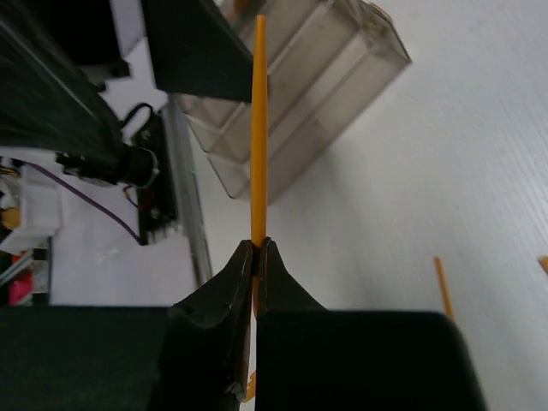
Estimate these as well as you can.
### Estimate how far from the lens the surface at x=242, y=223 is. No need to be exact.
43 centimeters

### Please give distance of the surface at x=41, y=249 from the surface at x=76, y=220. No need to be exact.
16 centimeters

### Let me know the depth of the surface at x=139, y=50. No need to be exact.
67 centimeters

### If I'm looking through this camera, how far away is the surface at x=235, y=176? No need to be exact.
41 centimeters

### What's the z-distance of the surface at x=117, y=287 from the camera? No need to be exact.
59 centimeters

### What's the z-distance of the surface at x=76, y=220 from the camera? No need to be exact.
74 centimeters

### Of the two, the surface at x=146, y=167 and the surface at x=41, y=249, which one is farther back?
the surface at x=41, y=249

